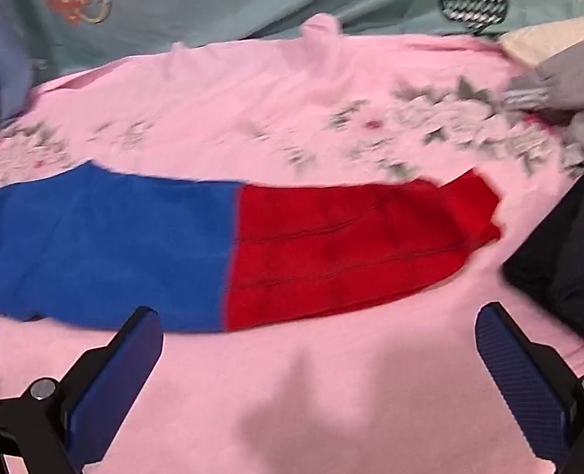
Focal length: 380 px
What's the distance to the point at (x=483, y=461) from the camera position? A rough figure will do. Approximately 17 centimeters.
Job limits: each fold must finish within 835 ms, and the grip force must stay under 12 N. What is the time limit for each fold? 835 ms
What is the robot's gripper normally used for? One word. Grasping
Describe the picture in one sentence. A piece of fabric, half blue and half red, lies on a pink floral cloth between two dark gripper fingers.
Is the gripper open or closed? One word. Open
